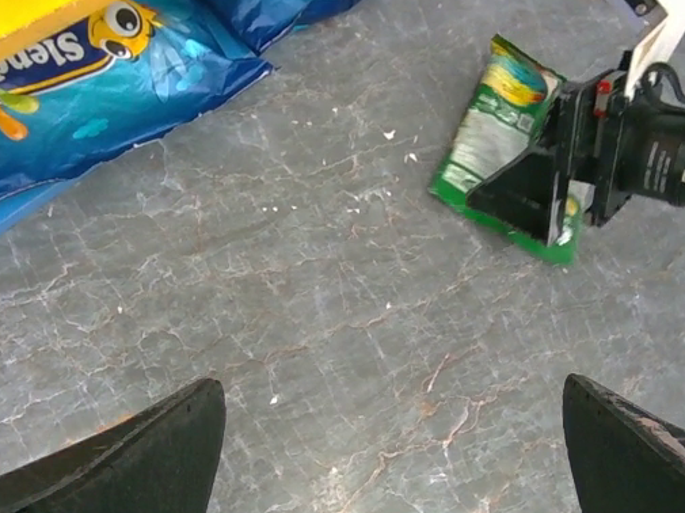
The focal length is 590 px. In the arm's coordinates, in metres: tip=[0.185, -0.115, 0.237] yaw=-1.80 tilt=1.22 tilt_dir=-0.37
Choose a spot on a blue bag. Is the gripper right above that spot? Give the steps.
Blue bag: pixel (91, 92)
Going straight down, the gripper lands at: (249, 459)
Offset right in the image ≈ -0.111 m
Offset up in the image ≈ 0.197 m
Image right, in the arm's axes = (cos(yaw), sin(yaw)) = (cos(-1.80), sin(-1.80)) = (-0.227, -0.974)
Image up, in the arm's axes = (-sin(yaw), cos(yaw)) = (0.974, -0.227)
Move = offset right × image right + offset up × image up = -0.111 × (-0.227, -0.974) + 0.197 × (0.974, -0.227) = (0.217, 0.063) m
Goal = tip + move = (0.185, -0.115) + (0.217, 0.063) = (0.402, -0.052) m
Length of the move = √(0.217² + 0.063²) = 0.226 m
Lined up (within 0.02 m)? 0.226 ≥ 0.02, so no
